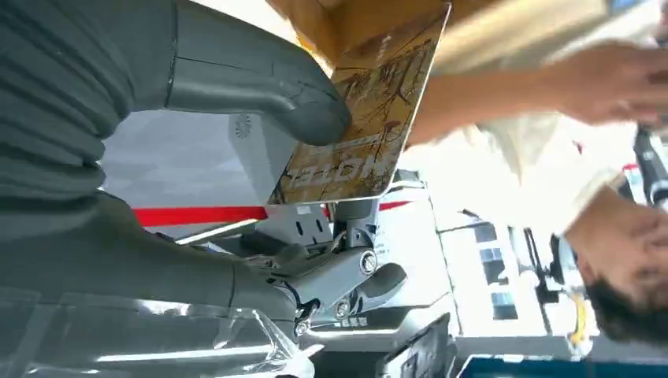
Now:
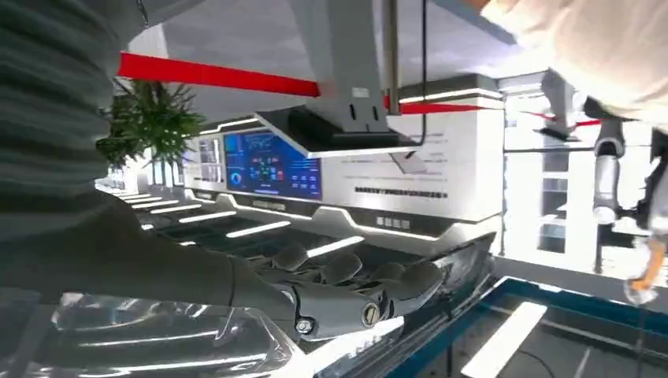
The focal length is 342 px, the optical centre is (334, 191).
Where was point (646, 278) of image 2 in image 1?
[579, 329]
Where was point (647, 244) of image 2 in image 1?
[571, 297]
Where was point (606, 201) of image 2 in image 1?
[528, 266]
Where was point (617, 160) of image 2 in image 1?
[524, 230]
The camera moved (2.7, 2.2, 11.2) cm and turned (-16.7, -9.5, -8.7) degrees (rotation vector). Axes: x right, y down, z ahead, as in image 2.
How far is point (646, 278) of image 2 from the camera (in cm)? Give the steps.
In image 1: (579, 329)
Lens distortion: small
With the camera's turn undone = (579, 329) rotated by (16.7, 9.5, 8.7) degrees = (629, 274)
Shift in x = 629 − 646 = -17 px
Pixels from centre = 629 − 334 = 295 px
Depth = (focal length × move right − pixels from centre × move ahead) / shift = (342 × 2.7 − 295 × 11.2) / (-17) = (923.4 − 3304) / (-17) = -2380.6 / (-17) = 140.0 cm
